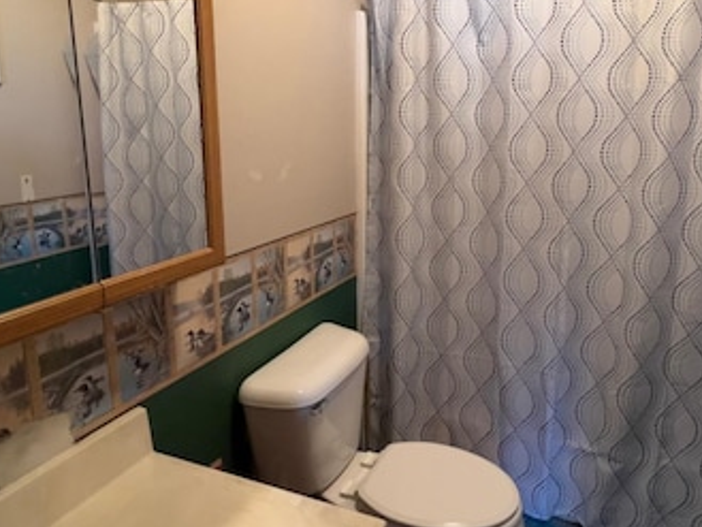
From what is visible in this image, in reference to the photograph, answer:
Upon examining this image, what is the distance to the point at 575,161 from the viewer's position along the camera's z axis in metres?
1.51

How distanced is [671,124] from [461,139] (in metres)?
0.60

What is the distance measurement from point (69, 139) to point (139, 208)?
0.55 feet

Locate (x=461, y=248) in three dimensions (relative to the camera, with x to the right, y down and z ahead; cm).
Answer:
(38, -5, 174)

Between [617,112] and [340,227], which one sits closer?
[617,112]

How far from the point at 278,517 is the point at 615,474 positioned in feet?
4.29

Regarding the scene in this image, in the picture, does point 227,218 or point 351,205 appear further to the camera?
point 351,205

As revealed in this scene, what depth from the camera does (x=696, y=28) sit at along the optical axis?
130 cm

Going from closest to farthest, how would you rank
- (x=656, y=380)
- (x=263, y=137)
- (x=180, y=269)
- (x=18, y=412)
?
1. (x=18, y=412)
2. (x=180, y=269)
3. (x=263, y=137)
4. (x=656, y=380)

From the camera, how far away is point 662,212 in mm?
1443

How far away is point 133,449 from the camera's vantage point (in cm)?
106

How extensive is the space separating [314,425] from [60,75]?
0.93 metres

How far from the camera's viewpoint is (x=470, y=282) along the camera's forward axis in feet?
5.76

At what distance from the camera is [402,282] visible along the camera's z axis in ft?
6.02

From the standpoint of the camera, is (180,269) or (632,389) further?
(632,389)

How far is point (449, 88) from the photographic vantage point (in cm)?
162

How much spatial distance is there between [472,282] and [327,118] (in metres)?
0.70

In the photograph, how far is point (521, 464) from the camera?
1857 millimetres

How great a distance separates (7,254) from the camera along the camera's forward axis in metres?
0.84

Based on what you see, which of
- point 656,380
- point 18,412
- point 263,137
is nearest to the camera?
point 18,412

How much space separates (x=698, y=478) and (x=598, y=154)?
1.06 metres

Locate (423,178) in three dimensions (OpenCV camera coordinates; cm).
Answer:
(25, -28, 173)

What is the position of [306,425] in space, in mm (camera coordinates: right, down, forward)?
(-97, 392, 1357)
